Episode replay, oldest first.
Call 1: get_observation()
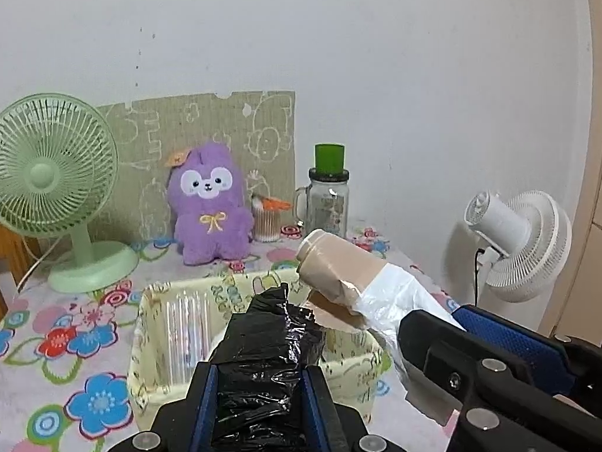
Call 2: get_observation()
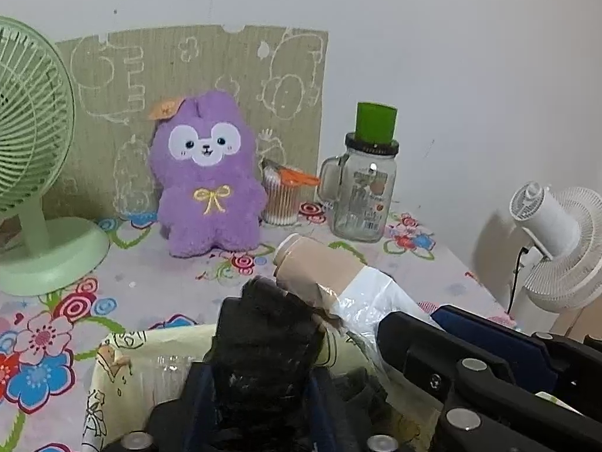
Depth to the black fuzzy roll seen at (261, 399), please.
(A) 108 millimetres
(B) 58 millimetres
A
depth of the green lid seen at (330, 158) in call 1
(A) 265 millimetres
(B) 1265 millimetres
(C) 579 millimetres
C
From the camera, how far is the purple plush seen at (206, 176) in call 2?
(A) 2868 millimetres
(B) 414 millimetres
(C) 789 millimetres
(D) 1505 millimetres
B
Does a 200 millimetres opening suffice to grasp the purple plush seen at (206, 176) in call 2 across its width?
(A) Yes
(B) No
A
